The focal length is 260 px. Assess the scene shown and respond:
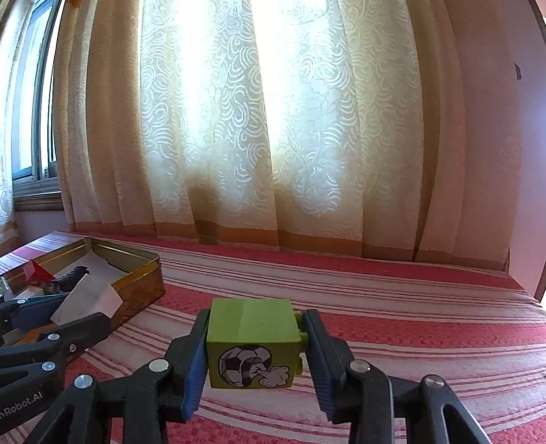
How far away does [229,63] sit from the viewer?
370 millimetres

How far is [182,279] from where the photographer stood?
356 millimetres

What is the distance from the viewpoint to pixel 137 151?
451mm

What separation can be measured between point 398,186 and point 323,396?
40.5cm

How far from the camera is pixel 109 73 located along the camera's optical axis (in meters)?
0.40

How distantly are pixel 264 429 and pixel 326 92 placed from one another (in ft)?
1.40

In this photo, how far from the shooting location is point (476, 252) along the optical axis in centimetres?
40.3

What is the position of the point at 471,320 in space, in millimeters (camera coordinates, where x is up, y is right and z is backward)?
(-122, 274, -258)

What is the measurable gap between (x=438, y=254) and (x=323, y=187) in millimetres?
257

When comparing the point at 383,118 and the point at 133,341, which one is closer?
the point at 133,341

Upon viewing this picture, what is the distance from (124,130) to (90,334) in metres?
0.45

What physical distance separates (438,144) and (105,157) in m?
0.64

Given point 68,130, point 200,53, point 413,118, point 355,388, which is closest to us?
point 355,388

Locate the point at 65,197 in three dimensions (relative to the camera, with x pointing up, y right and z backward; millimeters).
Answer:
(81, -548, -530)

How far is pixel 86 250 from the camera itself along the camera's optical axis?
366 mm

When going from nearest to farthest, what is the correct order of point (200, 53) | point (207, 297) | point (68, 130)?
point (207, 297) → point (200, 53) → point (68, 130)

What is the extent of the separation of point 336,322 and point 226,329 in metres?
0.21

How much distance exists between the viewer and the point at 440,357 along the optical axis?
203mm

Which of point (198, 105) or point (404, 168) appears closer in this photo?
point (404, 168)

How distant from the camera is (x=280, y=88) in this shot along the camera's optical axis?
400 mm

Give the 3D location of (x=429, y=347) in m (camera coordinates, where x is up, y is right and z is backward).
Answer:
(-0.130, 0.174, -0.221)

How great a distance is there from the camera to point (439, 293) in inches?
12.96

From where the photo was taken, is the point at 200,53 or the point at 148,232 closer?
the point at 200,53
